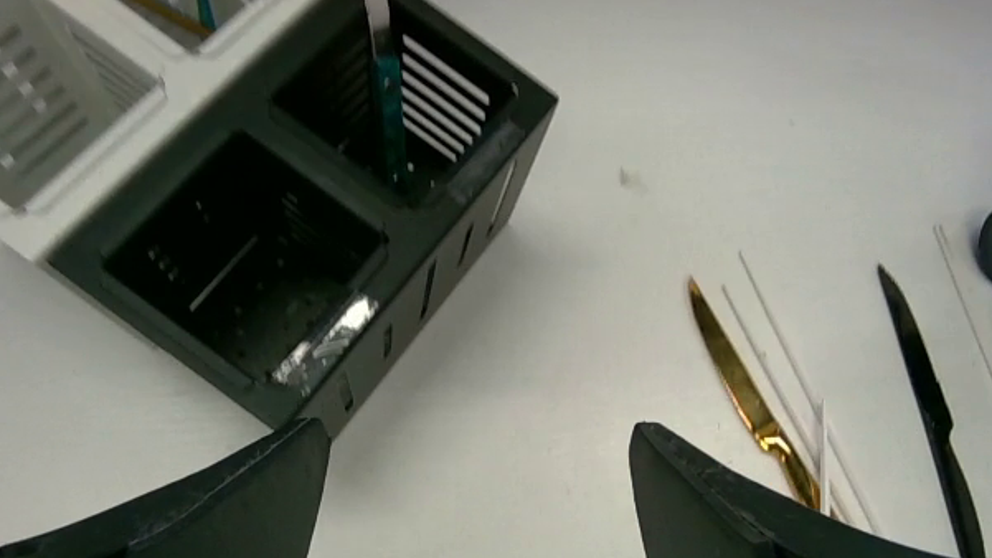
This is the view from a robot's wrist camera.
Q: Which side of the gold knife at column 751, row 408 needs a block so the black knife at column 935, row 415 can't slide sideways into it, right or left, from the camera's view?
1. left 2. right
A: 2
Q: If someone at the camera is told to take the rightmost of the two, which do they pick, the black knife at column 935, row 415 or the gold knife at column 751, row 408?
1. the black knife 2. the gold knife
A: 1
